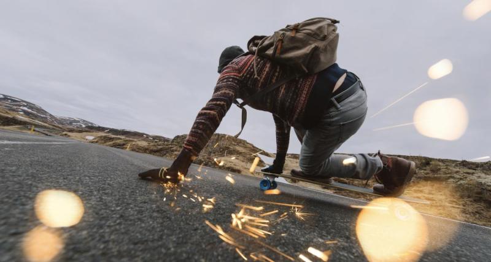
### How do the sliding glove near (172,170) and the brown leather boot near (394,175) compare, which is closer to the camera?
The sliding glove

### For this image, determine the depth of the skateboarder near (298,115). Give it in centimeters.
112.2 cm

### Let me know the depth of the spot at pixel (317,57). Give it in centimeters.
108.0 cm

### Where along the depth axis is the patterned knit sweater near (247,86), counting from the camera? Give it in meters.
1.172 m

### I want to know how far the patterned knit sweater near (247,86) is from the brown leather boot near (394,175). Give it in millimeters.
955 mm

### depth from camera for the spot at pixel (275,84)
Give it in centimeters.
112.2 cm

